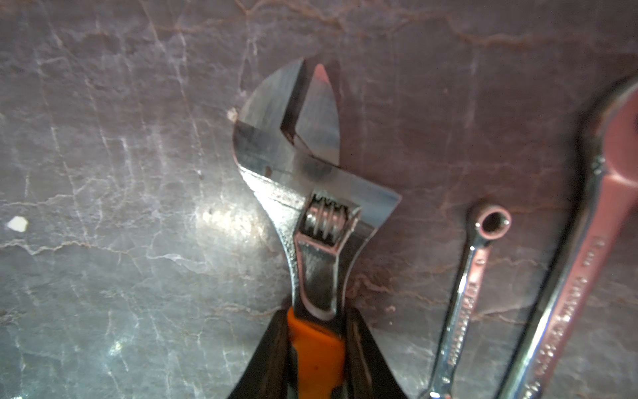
<question>Gripper needs to go left or right to reach the larger spanner at (569, 276)?
[1] left [2] right</question>
<answer>[2] right</answer>
<question>Which way and how far, horizontally and vertically, to line the fingers up with the adjustable wrench at (303, 165)?
[1] left 0.2 inches / up 2.4 inches [2] left 0.2 inches / down 2.4 inches</question>
<answer>[1] left 0.2 inches / up 2.4 inches</answer>
<question>What's the approach-axis offset to the adjustable wrench at (303, 165) from the fingertips?</question>
<answer>0.5 inches.</answer>
<question>Give me the depth of the larger spanner at (569, 276).
[1] 1.7 inches [2] 3.4 inches [3] 2.4 inches</question>
<answer>[2] 3.4 inches</answer>
